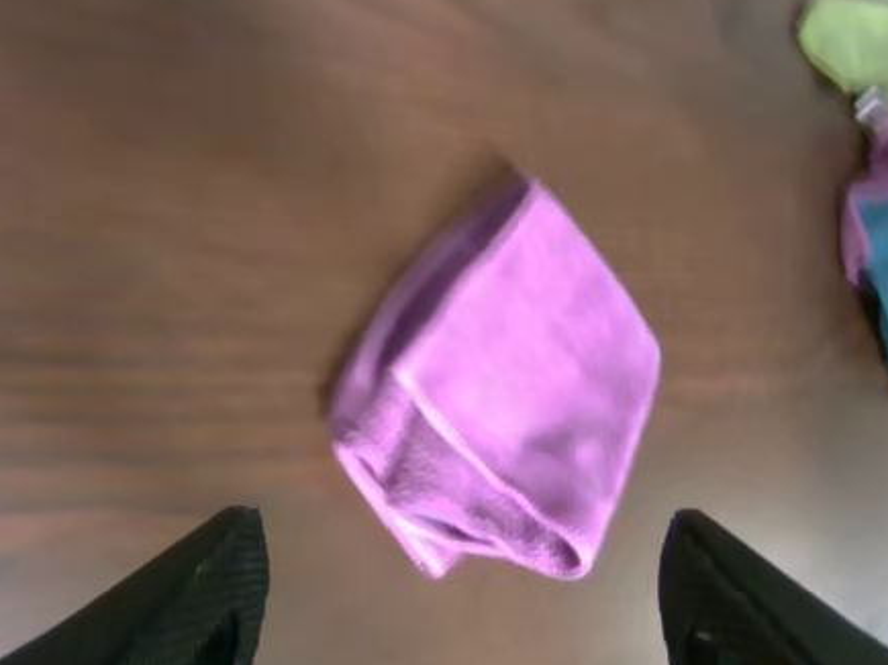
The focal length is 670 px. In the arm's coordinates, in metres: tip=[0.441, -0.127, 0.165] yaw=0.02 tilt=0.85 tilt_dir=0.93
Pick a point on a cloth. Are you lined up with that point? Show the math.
Cloth: pixel (503, 388)
Spot straight below the gripper: (170, 468)
Offset right in the picture: about 0.120 m
Offset up in the picture: about 0.033 m
Picture right, in the arm's axes = (cos(yaw), sin(yaw)) = (cos(0.02), sin(0.02)) = (1.000, 0.020)
Picture up, in the arm's axes = (-sin(yaw), cos(yaw)) = (-0.020, 1.000)
Move = offset right * picture right + offset up * picture up = 0.120 * (1.000, 0.020) + 0.033 * (-0.020, 1.000) = (0.119, 0.035) m
New position = tip + move = (0.441, -0.127) + (0.119, 0.035) = (0.560, -0.092) m
Distance to move = sqrt(0.119^2 + 0.035^2) = 0.124 m
Lined up (within 0.02 m)? 0.124 >= 0.02, so no
